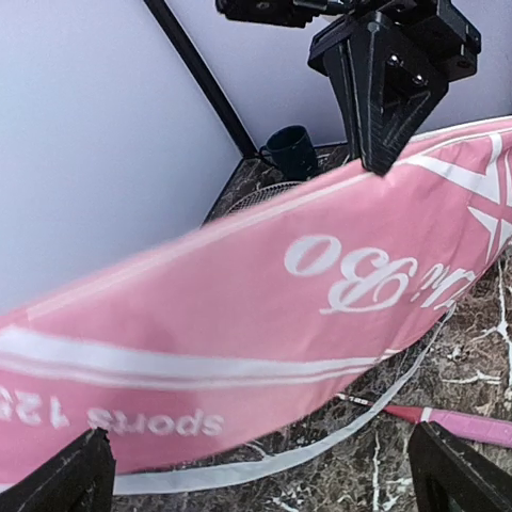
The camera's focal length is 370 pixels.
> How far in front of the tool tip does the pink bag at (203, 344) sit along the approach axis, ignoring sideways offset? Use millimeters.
approximately 79 mm
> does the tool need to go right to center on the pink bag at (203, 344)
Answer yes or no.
no
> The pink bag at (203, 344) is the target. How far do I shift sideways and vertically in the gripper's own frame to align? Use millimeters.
left 28 mm; down 22 mm
